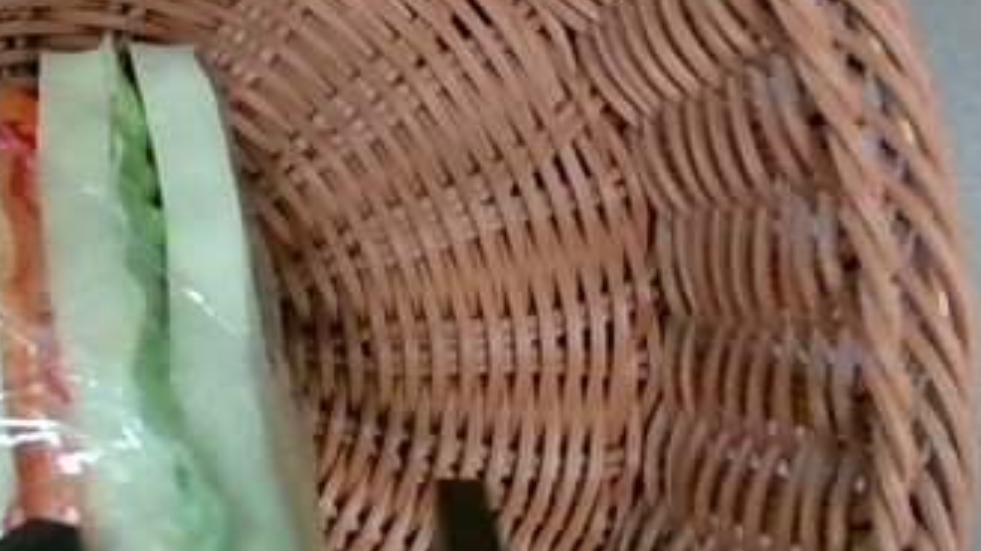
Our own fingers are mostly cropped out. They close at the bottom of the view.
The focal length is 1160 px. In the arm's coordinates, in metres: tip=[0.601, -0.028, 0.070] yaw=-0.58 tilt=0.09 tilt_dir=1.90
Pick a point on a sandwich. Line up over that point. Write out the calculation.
Sandwich: at (114, 361)
Spot straight below the gripper: (259, 534)
Offset right in the image ≈ -0.018 m
Offset up in the image ≈ 0.026 m
Image right, in the arm's axes = (cos(yaw), sin(yaw)) = (cos(-0.58), sin(-0.58)) = (0.836, -0.548)
Image up, in the arm's axes = (-sin(yaw), cos(yaw)) = (0.548, 0.836)
Move = offset right · image right + offset up · image up = -0.018 · (0.836, -0.548) + 0.026 · (0.548, 0.836) = (-0.001, 0.032) m
Target = tip + move = (0.601, -0.028) + (-0.001, 0.032) = (0.600, 0.004) m
Length of the move = √((-0.001)² + 0.032²) = 0.032 m
Already lined up (within 0.02 m)? 0.032 ≥ 0.02, so no
